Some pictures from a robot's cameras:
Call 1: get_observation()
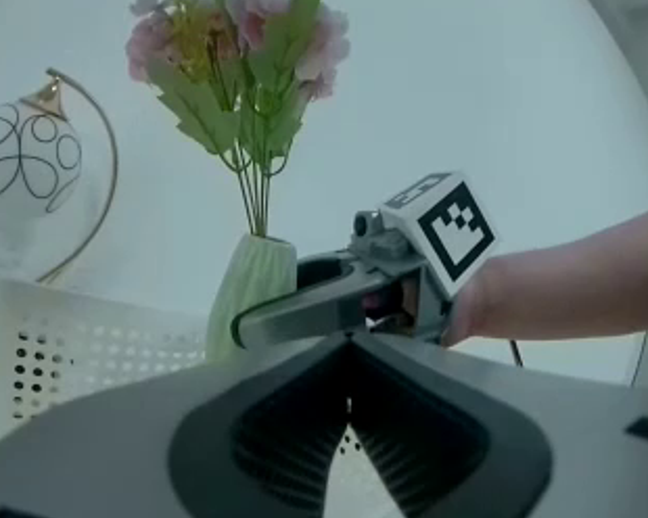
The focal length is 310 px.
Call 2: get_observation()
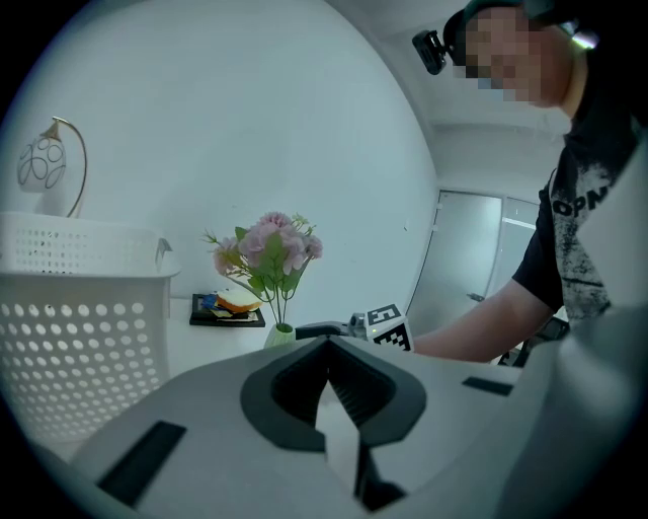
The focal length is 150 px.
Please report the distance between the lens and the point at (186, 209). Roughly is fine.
approx. 33 centimetres

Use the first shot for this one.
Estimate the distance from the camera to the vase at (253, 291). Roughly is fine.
approx. 21 centimetres

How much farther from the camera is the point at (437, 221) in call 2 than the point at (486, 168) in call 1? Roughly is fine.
115 centimetres

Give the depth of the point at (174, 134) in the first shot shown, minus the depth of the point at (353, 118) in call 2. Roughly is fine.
-17 centimetres

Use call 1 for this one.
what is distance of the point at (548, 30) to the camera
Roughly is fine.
approx. 76 centimetres

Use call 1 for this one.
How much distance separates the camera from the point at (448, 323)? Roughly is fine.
approx. 22 centimetres

